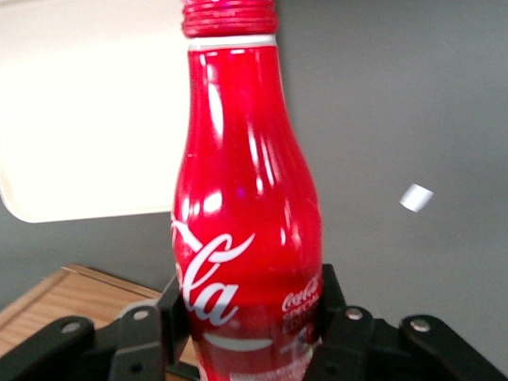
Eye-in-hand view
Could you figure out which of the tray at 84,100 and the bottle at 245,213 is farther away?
the tray
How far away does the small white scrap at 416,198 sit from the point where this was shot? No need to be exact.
398 millimetres
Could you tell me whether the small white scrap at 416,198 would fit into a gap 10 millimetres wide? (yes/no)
no
